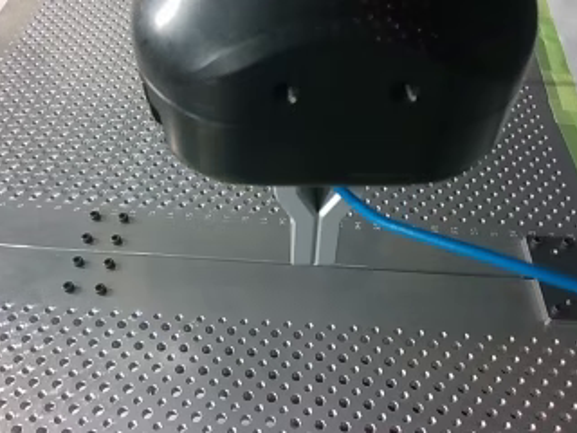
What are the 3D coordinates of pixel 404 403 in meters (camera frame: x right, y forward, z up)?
(0.096, 0.452, -0.154)

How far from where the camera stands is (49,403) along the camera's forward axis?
44.0cm

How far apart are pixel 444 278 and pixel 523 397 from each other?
0.416 ft

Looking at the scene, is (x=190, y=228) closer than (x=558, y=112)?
Yes

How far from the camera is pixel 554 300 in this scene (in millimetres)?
519

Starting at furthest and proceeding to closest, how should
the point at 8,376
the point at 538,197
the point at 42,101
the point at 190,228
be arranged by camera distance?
the point at 42,101
the point at 538,197
the point at 190,228
the point at 8,376

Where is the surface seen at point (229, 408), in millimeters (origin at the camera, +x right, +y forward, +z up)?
(-48, 444, -157)

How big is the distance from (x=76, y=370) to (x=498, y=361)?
364mm

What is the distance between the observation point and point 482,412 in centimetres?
45.0

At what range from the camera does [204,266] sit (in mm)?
536

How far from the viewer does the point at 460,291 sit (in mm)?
528

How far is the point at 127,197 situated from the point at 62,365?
197mm

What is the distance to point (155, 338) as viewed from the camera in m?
0.482

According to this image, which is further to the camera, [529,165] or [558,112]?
[558,112]

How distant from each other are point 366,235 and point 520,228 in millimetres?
162

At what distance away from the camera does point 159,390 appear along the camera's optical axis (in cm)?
45.0

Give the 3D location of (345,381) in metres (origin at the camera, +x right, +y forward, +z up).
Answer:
(0.048, 0.463, -0.140)

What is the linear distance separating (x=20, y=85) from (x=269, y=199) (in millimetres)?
382

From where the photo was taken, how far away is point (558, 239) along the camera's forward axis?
22.42 inches

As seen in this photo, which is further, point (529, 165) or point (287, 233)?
point (529, 165)

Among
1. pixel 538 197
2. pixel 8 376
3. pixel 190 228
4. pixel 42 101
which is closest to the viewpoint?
pixel 8 376

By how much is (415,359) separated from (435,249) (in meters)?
0.128

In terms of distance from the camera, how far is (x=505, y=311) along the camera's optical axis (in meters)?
0.516
